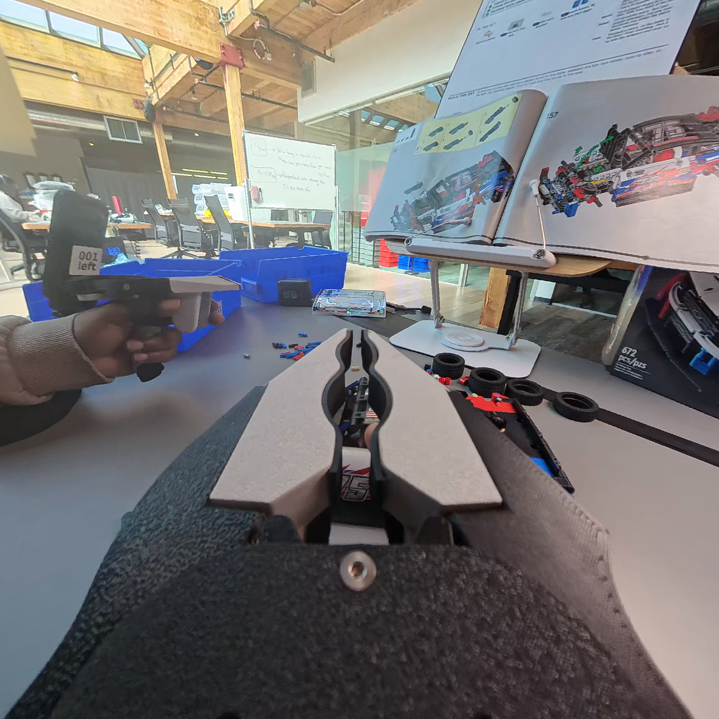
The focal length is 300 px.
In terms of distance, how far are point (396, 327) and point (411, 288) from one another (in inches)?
140.30

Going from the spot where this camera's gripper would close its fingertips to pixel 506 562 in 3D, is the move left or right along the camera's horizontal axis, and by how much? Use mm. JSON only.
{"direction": "right", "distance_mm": 26}

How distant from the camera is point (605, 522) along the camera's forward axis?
0.223 metres

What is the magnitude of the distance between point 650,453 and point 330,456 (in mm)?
366

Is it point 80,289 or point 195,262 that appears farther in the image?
point 195,262

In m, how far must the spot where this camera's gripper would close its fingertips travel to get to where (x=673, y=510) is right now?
0.288

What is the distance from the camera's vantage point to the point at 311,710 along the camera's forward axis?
0.037 meters

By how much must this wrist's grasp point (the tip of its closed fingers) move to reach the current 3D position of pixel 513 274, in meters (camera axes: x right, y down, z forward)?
(0.836, -0.447, 1.487)

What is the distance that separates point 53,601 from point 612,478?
0.405m

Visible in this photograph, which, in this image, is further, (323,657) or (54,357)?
(54,357)

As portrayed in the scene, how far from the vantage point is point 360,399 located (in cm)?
24.4

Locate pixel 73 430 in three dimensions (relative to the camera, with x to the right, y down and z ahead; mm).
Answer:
(-289, 71, 305)

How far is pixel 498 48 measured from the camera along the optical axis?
1.468 feet

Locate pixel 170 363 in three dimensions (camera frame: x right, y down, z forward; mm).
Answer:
(-275, 6, 438)

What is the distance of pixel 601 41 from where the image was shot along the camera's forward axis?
0.364 metres

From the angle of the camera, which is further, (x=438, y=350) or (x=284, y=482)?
(x=438, y=350)

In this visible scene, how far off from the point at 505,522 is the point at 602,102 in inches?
19.28

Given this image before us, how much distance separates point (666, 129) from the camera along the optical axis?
0.314m

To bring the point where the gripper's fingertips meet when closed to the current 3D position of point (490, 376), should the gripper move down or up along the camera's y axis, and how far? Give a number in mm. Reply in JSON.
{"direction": "down", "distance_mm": 37}

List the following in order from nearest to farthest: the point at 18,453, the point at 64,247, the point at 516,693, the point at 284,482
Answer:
the point at 516,693 → the point at 284,482 → the point at 18,453 → the point at 64,247

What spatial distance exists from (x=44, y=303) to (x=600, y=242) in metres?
0.731

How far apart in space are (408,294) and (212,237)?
3.010 meters

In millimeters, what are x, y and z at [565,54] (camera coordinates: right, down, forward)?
(263, -390, 386)

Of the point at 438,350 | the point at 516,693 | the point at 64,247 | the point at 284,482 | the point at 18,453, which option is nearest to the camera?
the point at 516,693

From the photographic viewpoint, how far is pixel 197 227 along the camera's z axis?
4169 mm

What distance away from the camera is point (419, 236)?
18.54 inches

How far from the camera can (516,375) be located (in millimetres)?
422
